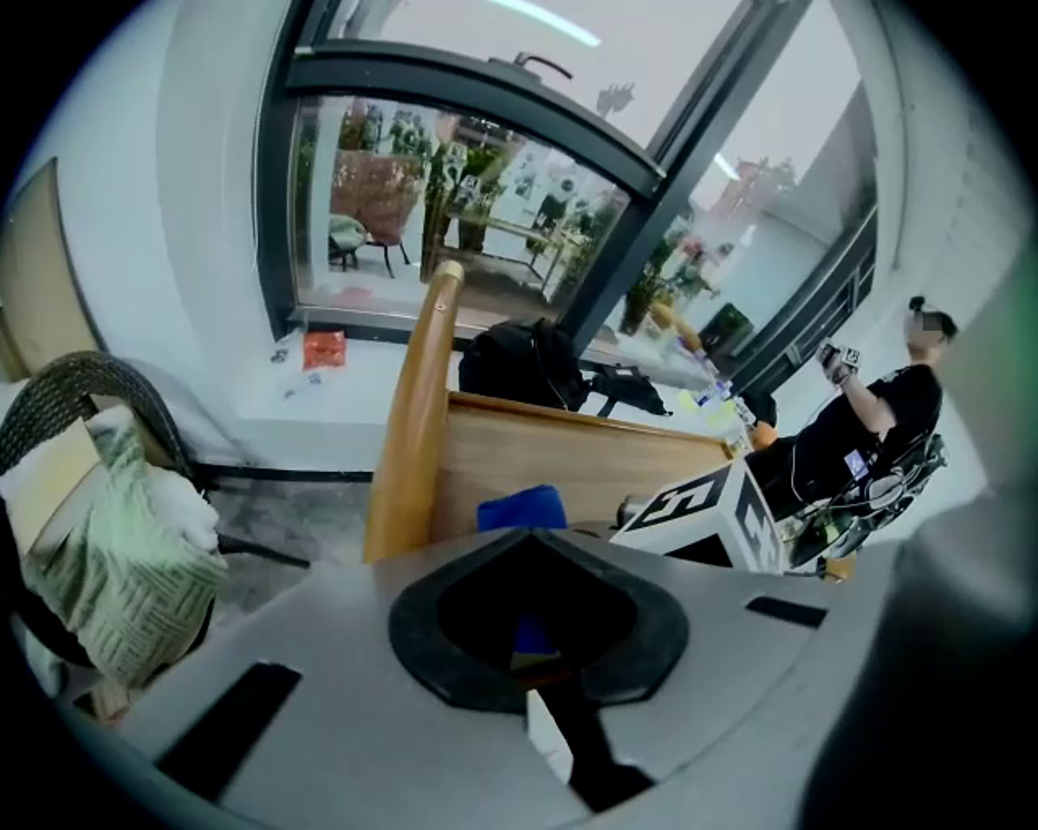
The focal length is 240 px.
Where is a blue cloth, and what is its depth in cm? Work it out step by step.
Position in the image: (539, 506)
Edge pixels: (476, 509), (561, 506)
Apparent size = √((561 − 476)² + (509 − 506)²) = 85 px
Real size ≈ 6.8 cm
Distance = focal length × real size / apparent size = 240 × 6.8 / 85 = 19.2 cm
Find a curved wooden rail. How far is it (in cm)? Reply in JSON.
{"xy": [406, 477], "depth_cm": 9.1}
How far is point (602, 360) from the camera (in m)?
0.98
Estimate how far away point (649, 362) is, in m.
1.21
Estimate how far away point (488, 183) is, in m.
0.50
